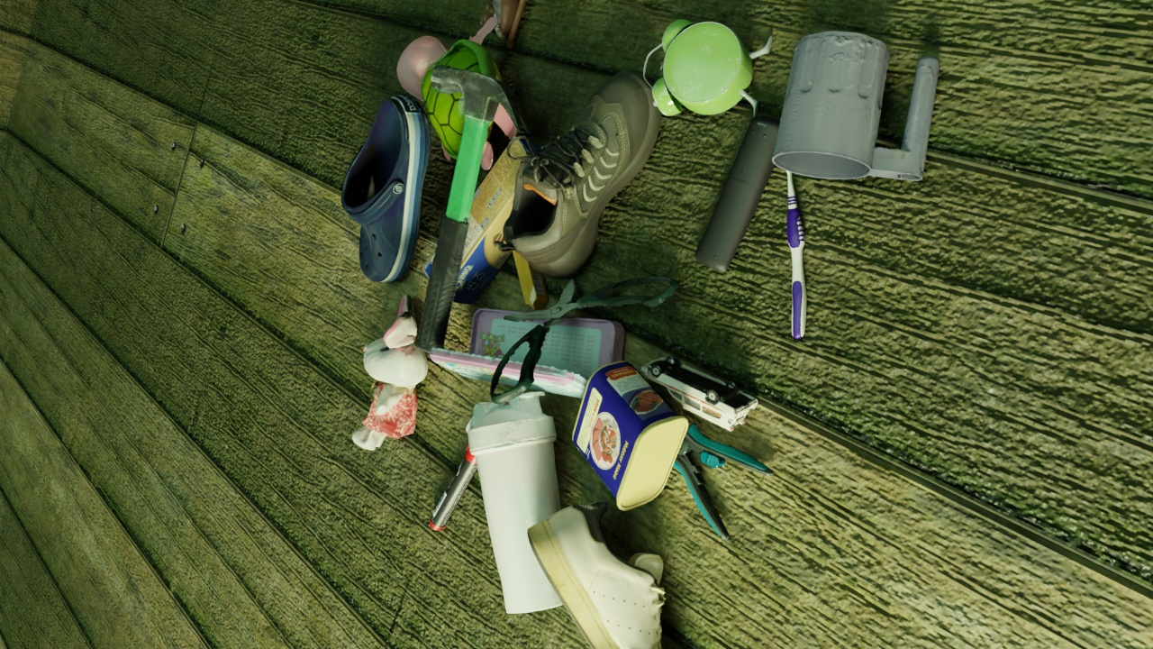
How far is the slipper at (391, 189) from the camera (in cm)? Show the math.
Edge pixels: (398, 95), (371, 280)
Actual size across the line of sight ≈ 23.5 cm
Apparent size = √((398 - 371)² + (280 - 95)²) = 187 px
Focal length ≈ 830 px
Depth = focal length · actual size / apparent size = 830 · 23.5 / 187 = 104.3 cm
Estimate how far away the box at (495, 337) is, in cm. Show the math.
Edge pixels: (432, 350), (601, 367)
Actual size across the line of sight ≈ 18.5 cm
Apparent size = √((601 - 432)² + (367 - 350)²) = 170 px
Depth = focal length · actual size / apparent size = 830 · 18.5 / 170 = 90.3 cm
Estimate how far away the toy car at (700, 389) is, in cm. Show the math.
Edge pixels: (643, 366), (747, 415)
Actual size across the line of sight ≈ 11.0 cm
Apparent size = √((747 - 643)² + (415 - 366)²) = 115 px
Depth = focal length · actual size / apparent size = 830 · 11.0 / 115 = 79.4 cm
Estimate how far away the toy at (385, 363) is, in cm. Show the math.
Edge pixels: (403, 296), (383, 442)
Actual size across the line of sight ≈ 18.5 cm
Apparent size = √((403 - 383)² + (442 - 296)²) = 147 px
Depth = focal length · actual size / apparent size = 830 · 18.5 / 147 = 104.5 cm
